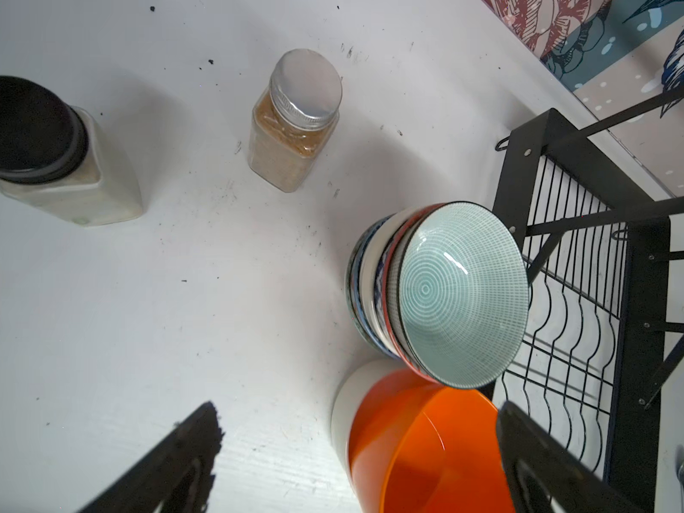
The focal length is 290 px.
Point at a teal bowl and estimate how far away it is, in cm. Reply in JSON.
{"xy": [464, 282], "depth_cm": 23.6}
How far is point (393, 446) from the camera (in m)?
0.172
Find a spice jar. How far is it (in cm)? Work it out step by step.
Position in the image: (36, 141)
Endpoints: (19, 201), (72, 107)
Size in the image = sqrt((72 - 19)**2 + (201 - 107)**2) = 108 px
True size ~ 5.2 cm
Distance from the camera = focal length * true size / size in the image = 290 * 5.2 / 108 = 14.0 cm
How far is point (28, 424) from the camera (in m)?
0.191
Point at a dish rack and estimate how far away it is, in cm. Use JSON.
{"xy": [586, 375], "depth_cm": 40.8}
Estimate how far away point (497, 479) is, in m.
0.227
